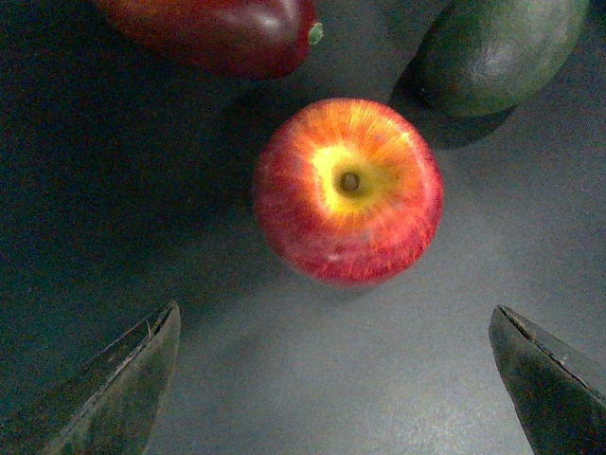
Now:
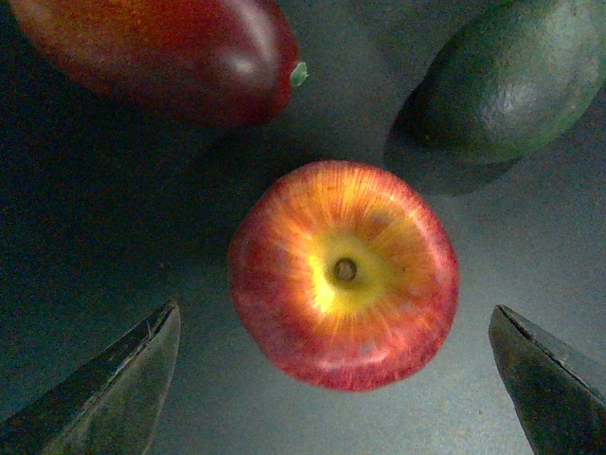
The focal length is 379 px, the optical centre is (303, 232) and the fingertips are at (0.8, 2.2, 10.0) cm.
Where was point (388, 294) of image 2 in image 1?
[384, 196]
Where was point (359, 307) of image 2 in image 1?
[360, 207]
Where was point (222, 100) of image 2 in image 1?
[250, 51]
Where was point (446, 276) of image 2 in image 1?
[432, 186]
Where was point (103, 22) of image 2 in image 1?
out of view
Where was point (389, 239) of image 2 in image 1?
[386, 153]
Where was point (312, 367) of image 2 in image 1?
[320, 256]
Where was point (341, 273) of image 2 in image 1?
[346, 183]
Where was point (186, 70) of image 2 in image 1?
[222, 22]
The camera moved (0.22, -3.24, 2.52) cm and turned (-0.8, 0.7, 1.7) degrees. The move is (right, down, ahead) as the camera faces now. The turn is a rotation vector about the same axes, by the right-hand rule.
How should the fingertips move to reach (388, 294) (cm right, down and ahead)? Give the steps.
Match in image 1: (384, 196)
Lens distortion: small
Corrected for the turn = (384, 196) rotated by (0.8, -0.7, -1.7) degrees = (378, 188)
Parallax in y = 188 - 294 = -106 px
Pixels from centre = 188 - 232 = -44 px
Depth = (focal length * move down - pixels from centre * move ahead) / parallax = (379 * (-3.24) - (-44) * 2.52) / (-106) = (-1227.96 - (-110.88)) / (-106) = -1117.08 / (-106) = 10.5 cm
Right of the camera = (x - centre x) * depth / focal length = (388 - 303) * 10.5 / 379 = 2.4 cm
Down from the camera = (y - centre y) * depth / focal length = (294 - 232) * 10.5 / 379 = 1.7 cm
From the fingertips = (right, down, depth) - fingertips = (2.4, 1.7, 10.5) - (0.8, 2.2, 10.0) = (1.6, -0.5, 0.5) cm
Is that point where the fingertips would close? maybe
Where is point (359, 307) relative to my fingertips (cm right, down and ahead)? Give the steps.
Match in image 1: (360, 207)
Lens distortion: small
Corrected for the turn = (360, 207) rotated by (0.8, -0.7, -1.7) degrees = (354, 200)
Parallax in y = 200 - 307 = -107 px
Pixels from centre = 200 - 232 = -32 px
Depth = (focal length * move down - pixels from centre * move ahead) / parallax = (379 * (-3.24) - (-32) * 2.52) / (-107) = (-1227.96 - (-80.64)) / (-107) = -1147.32 / (-107) = 10.7 cm
Right of the camera = (x - centre x) * depth / focal length = (359 - 303) * 10.7 / 379 = 1.6 cm
Down from the camera = (y - centre y) * depth / focal length = (307 - 232) * 10.7 / 379 = 2.1 cm
From the fingertips = (right, down, depth) - fingertips = (1.6, 2.1, 10.7) - (0.8, 2.2, 10.0) = (0.8, -0.1, 0.7) cm
Is that point where the fingertips would close? maybe
